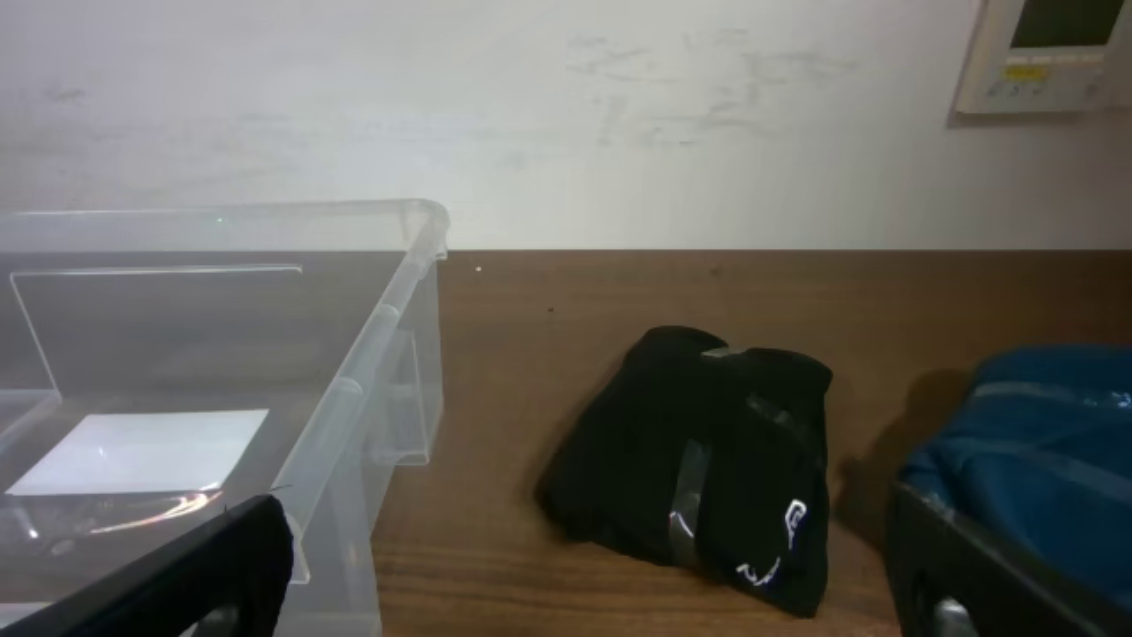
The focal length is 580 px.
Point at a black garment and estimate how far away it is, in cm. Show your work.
Position in the image: (697, 395)
Edge pixels: (584, 412), (827, 494)
Size in the image = √((827 − 584)² + (494 − 412)²) = 256 px
Real size ≈ 13.0 cm
Distance = focal length × real size ÷ size in the image = 580 × 13.0 ÷ 256 = 29.5 cm
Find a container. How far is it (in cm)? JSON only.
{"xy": [221, 333], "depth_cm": 38.9}
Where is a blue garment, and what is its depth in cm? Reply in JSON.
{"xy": [1023, 462], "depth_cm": 26.4}
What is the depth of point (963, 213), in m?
0.603
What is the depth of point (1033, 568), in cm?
6.5
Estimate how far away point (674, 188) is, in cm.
60.0
